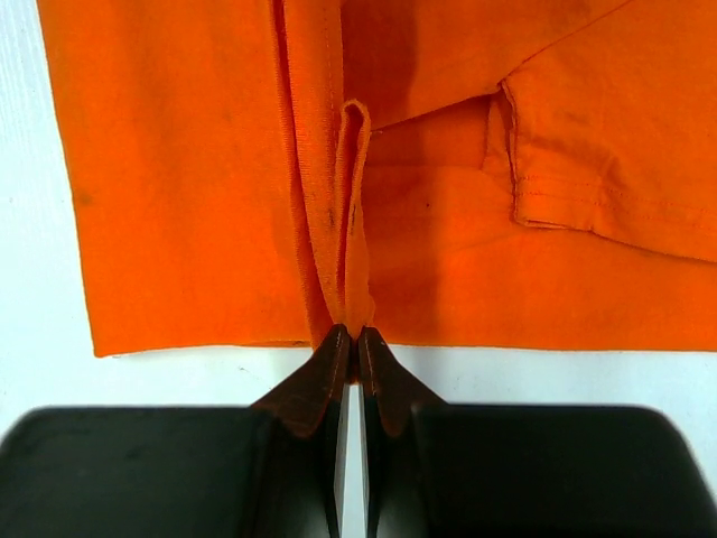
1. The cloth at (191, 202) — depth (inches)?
7.8
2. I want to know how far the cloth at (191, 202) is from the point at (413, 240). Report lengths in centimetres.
10.3
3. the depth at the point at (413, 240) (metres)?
0.203
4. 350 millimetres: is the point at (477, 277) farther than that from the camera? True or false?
false
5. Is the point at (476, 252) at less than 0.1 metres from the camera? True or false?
false
